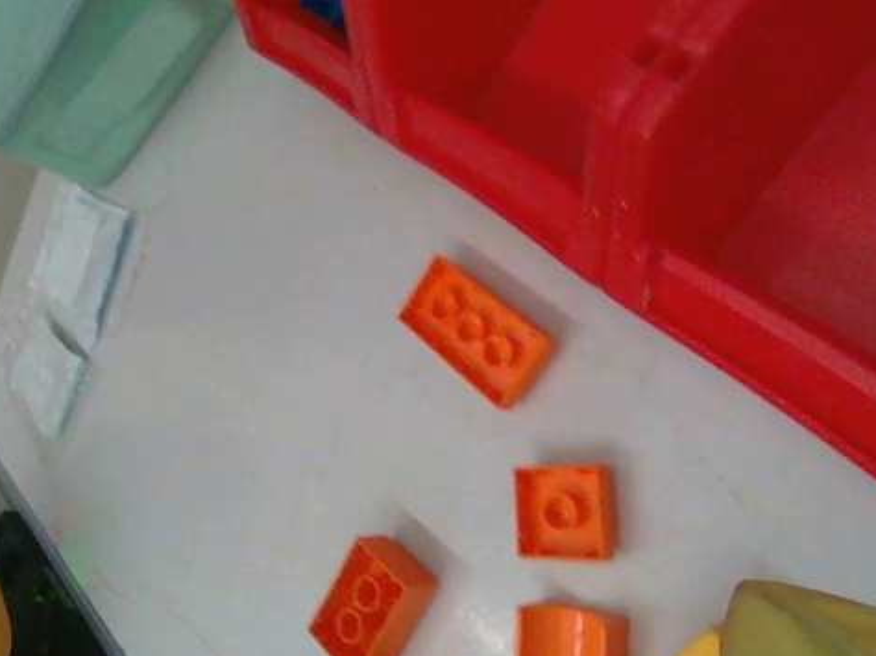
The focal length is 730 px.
<question>If we drive the gripper forward 90 mm, do the fingertips go past the point where they'd be even with the orange brick at pixel column 479, row 335?</question>
<answer>no</answer>
<question>Going sideways, which direction moves the gripper toward the orange brick at pixel column 479, row 335: right or left?</question>
<answer>right</answer>
